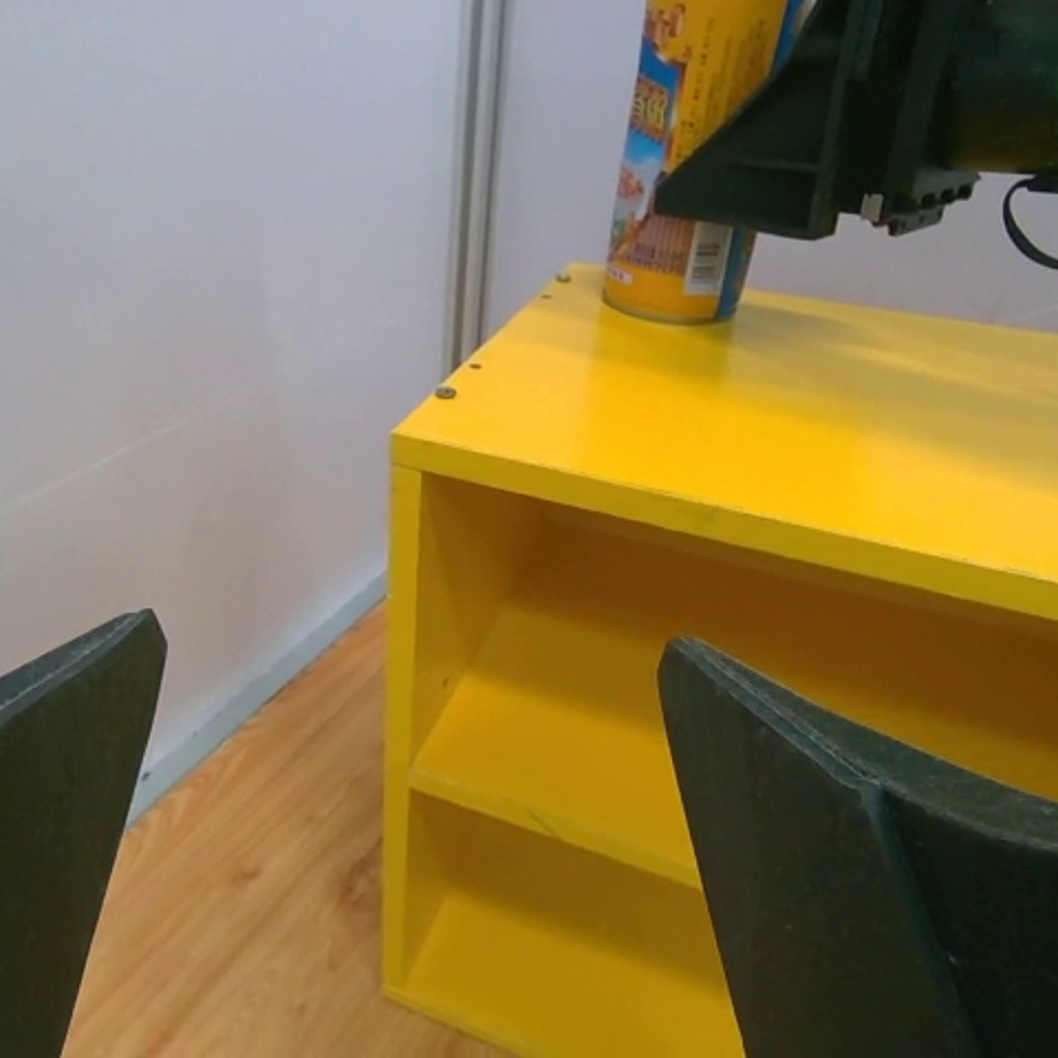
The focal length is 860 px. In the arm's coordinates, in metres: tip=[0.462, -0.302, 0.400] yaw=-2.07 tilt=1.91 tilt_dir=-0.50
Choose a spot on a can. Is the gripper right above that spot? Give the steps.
Can: pixel (675, 270)
Going straight down, the gripper lands at: (409, 776)
Offset right in the image ≈ 0.112 m
Offset up in the image ≈ 0.272 m
Image right, in the arm's axes = (cos(yaw), sin(yaw)) = (cos(-2.07), sin(-2.07)) = (-0.479, -0.878)
Image up, in the arm's axes = (-sin(yaw), cos(yaw)) = (0.878, -0.479)
Move = offset right × image right + offset up × image up = 0.112 × (-0.479, -0.878) + 0.272 × (0.878, -0.479) = (0.185, -0.229) m
New position = tip + move = (0.462, -0.302) + (0.185, -0.229) = (0.647, -0.531) m
Length of the move = √(0.185² + (-0.229)²) = 0.294 m
Lined up (within 0.02 m)? 0.294 ≥ 0.02, so no
